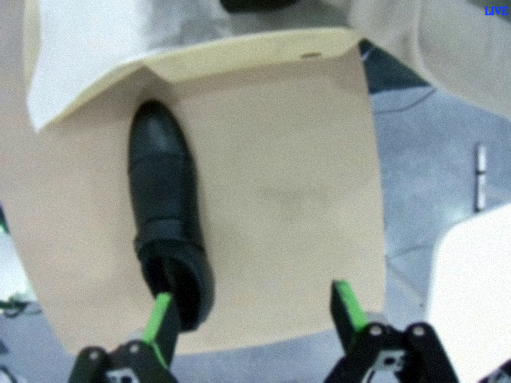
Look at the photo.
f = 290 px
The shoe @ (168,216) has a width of 0.073 metres.
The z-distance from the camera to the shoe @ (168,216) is 0.289 metres.
